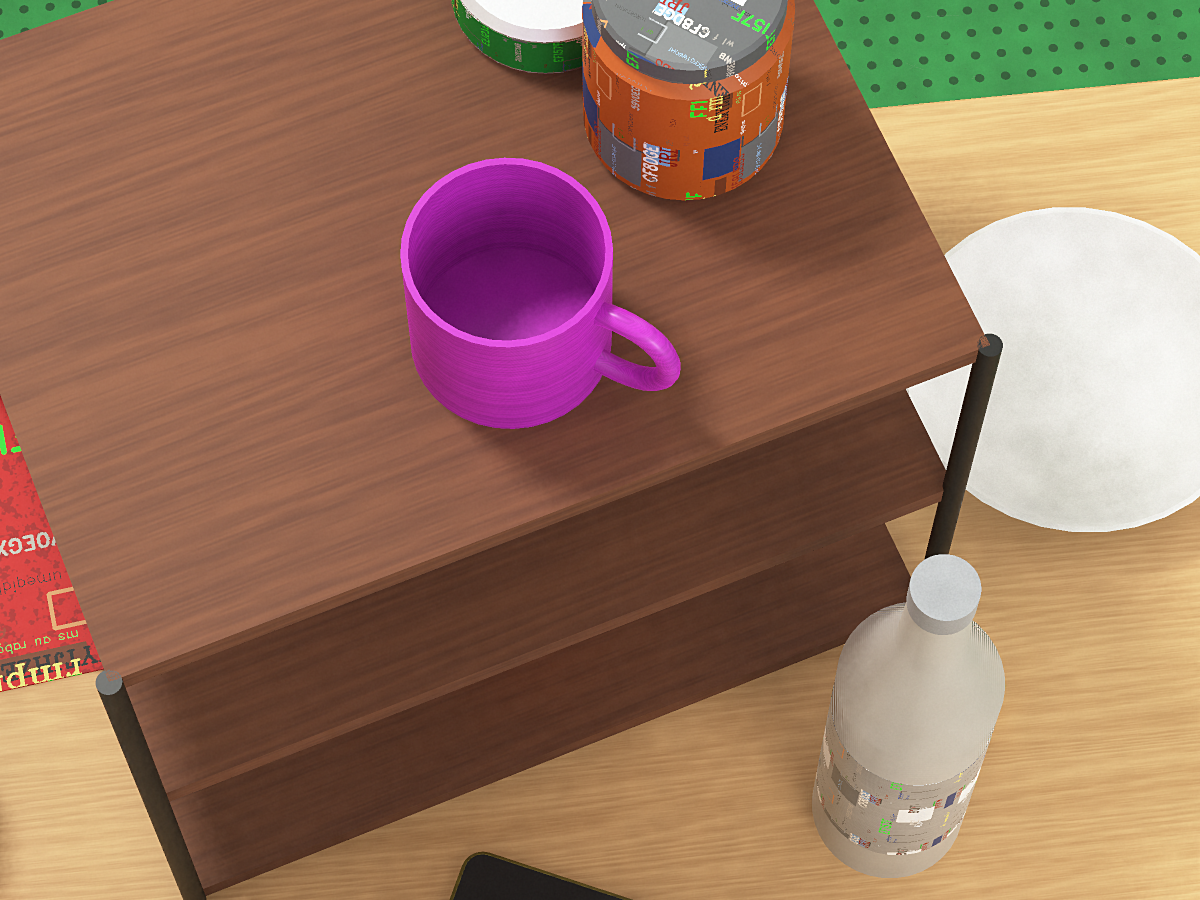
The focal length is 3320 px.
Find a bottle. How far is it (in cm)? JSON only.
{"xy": [908, 725], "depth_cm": 146.8}
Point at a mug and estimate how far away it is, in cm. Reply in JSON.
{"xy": [517, 284], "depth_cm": 142.0}
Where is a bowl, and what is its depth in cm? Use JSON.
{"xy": [1079, 370], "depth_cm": 175.8}
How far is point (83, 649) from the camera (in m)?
1.699
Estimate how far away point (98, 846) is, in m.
1.658
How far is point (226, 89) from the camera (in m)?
1.463
